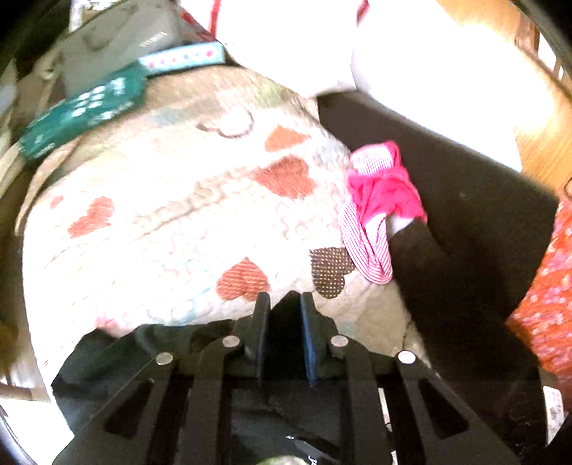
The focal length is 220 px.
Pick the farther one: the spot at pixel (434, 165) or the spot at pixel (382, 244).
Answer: spot at pixel (434, 165)
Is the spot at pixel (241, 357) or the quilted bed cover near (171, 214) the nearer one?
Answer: spot at pixel (241, 357)
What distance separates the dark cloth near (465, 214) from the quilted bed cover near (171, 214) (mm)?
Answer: 464
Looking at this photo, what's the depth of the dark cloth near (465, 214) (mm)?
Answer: 282
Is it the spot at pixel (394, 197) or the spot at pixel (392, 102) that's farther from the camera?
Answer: spot at pixel (392, 102)
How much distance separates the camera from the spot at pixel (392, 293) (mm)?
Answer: 284
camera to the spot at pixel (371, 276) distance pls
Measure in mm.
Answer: 287
